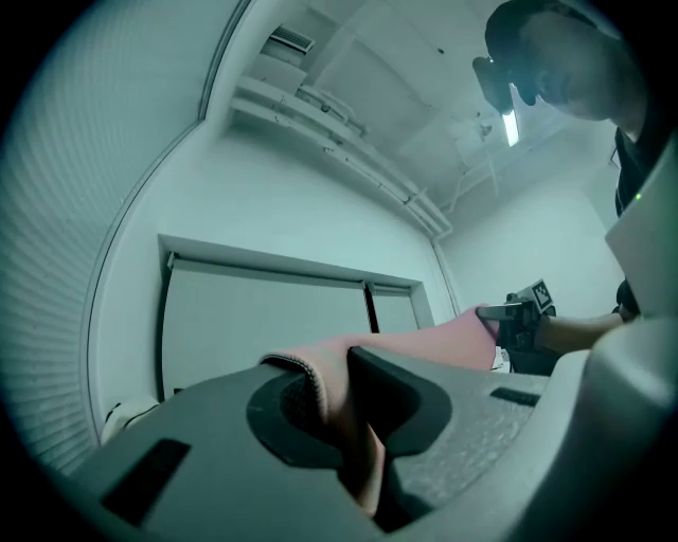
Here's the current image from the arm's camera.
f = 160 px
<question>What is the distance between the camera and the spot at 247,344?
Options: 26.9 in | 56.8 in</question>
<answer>26.9 in</answer>
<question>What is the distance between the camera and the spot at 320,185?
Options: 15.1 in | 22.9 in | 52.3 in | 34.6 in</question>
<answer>52.3 in</answer>
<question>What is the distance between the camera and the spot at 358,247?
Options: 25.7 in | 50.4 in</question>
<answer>50.4 in</answer>
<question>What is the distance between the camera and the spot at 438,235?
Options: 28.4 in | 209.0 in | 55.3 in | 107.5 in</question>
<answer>107.5 in</answer>
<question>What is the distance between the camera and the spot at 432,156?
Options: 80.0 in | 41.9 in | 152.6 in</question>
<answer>80.0 in</answer>
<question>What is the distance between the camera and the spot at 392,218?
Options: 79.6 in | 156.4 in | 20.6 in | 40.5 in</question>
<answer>79.6 in</answer>
